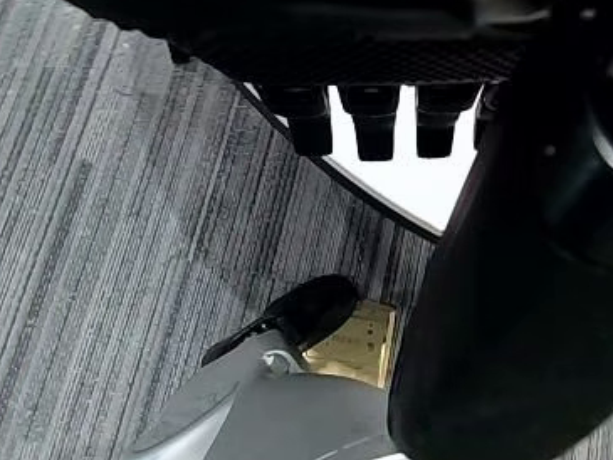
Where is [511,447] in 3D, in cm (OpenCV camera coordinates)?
(3.0, 3.2, 7.1)

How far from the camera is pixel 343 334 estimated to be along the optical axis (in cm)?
65.0

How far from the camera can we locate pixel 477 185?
5.9 cm

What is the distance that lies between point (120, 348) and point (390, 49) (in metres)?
0.656

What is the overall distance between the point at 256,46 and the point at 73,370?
2.193 feet

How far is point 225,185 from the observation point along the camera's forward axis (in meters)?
0.702

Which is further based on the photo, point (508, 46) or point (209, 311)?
point (209, 311)

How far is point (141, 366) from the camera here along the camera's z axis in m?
0.658

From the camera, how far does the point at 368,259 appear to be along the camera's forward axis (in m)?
0.695

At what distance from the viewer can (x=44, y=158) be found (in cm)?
69.4

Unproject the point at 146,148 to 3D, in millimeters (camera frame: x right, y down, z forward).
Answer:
(-198, -104, 704)

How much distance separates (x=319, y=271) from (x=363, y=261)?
61 millimetres

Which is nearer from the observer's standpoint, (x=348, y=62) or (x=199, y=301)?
(x=348, y=62)

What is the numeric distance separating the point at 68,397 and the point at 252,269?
247mm

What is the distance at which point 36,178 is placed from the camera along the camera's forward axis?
0.690 meters

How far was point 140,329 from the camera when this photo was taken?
665mm

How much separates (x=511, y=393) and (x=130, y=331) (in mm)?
653

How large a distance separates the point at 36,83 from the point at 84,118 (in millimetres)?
72

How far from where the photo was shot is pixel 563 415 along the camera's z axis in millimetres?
61

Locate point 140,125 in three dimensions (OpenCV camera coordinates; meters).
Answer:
(-0.207, -0.135, 0.709)

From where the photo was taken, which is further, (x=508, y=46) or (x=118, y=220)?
(x=118, y=220)
